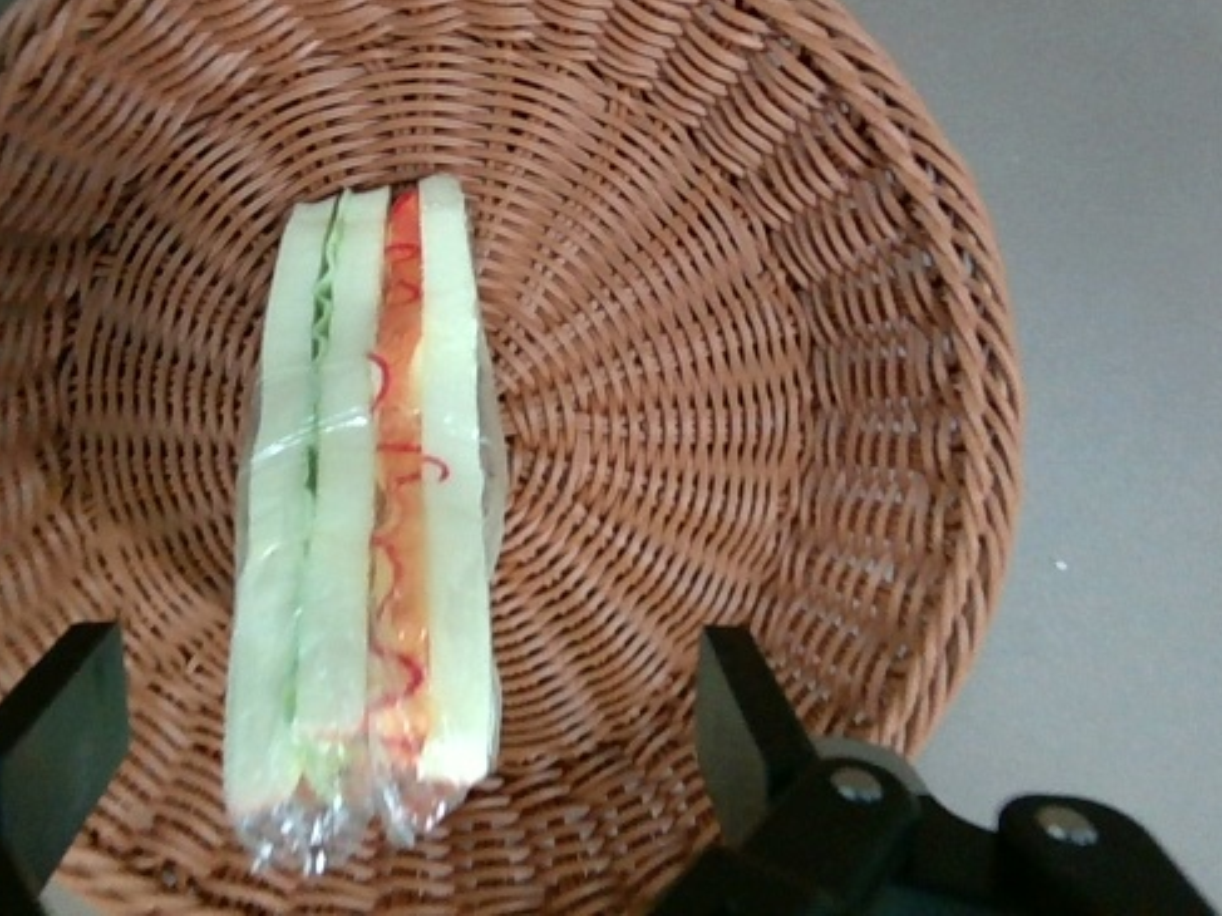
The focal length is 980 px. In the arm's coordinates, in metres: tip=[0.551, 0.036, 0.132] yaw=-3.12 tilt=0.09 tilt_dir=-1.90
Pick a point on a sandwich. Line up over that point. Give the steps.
Sandwich: pixel (365, 515)
Where the gripper would land: (423, 593)
Gap right in the picture ≈ -0.012 m
Gap up in the picture ≈ 0.012 m
Picture right, in the arm's axes = (cos(yaw), sin(yaw)) = (cos(-3.12), sin(-3.12)) = (-1.000, -0.022)
Picture up, in the arm's axes = (-sin(yaw), cos(yaw)) = (0.022, -1.000)
Move = gap right · picture right + gap up · picture up = -0.012 · (-1.000, -0.022) + 0.012 · (0.022, -1.000) = (0.012, -0.012) m
Target = tip + move = (0.551, 0.036) + (0.012, -0.012) = (0.563, 0.024) m
Length of the move = √(0.012² + (-0.012)²) = 0.017 m
Lined up before the move (within 0.02 m)? 0.017 < 0.02, so yes
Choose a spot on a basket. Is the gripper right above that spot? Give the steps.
Basket: pixel (786, 214)
Where the gripper would land: (423, 593)
Gap right in the picture ≈ 0.099 m
Gap up in the picture ≈ 0.074 m
Picture right, in the arm's axes = (cos(yaw), sin(yaw)) = (cos(-3.12), sin(-3.12)) = (-1.000, -0.022)
Picture up, in the arm's axes = (-sin(yaw), cos(yaw)) = (0.022, -1.000)
Move = gap right · picture right + gap up · picture up = 0.099 · (-1.000, -0.022) + 0.074 · (0.022, -1.000) = (-0.097, -0.076) m
Target = tip + move = (0.551, 0.036) + (-0.097, -0.076) = (0.454, -0.040) m
Length of the move = √((-0.097)² + (-0.076)²) = 0.123 m
Lined up (within 0.02 m)? 0.123 ≥ 0.02, so no
